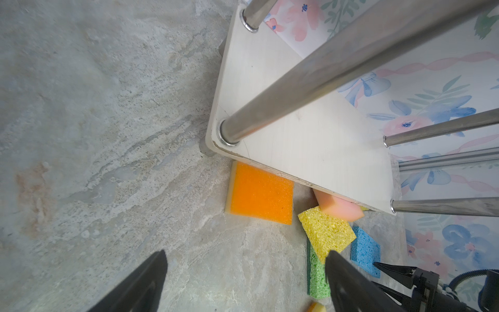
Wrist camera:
With the camera held level facing south, which way from centre lies the tan-yellow sponge at 330,232, west or east? -> west
If only the right half of the picture were kept, would the pink sponge at 345,210 be cropped out? -> no
